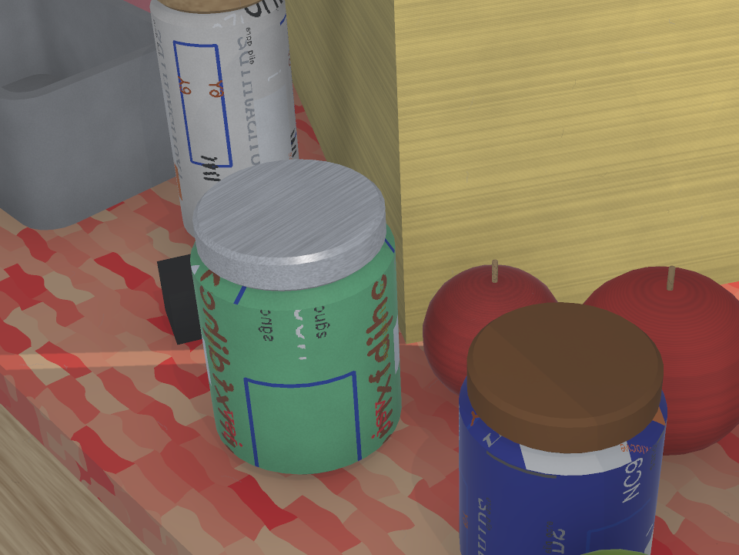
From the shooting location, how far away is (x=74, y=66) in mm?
797

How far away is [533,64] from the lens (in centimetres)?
51.9

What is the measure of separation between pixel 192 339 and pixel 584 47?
0.22 m

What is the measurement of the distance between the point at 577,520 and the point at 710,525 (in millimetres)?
94

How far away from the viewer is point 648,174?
565mm

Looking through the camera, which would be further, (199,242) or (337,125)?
(337,125)

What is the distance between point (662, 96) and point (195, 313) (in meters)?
0.23

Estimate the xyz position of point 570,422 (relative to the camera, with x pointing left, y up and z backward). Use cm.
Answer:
(-6.3, -4.6, -39.9)

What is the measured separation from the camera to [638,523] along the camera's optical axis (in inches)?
17.06

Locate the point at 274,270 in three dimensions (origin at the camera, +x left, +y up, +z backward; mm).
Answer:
(34, 2, -457)

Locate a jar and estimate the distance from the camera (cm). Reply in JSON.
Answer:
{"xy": [560, 434], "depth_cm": 40.1}

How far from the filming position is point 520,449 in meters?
0.41

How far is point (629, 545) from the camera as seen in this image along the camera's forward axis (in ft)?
1.43

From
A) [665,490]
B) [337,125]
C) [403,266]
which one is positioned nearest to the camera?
[665,490]

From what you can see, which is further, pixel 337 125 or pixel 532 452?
pixel 337 125

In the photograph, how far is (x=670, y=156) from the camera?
22.12 inches

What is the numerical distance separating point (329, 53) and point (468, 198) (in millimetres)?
146

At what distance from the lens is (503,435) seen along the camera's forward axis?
1.353 feet
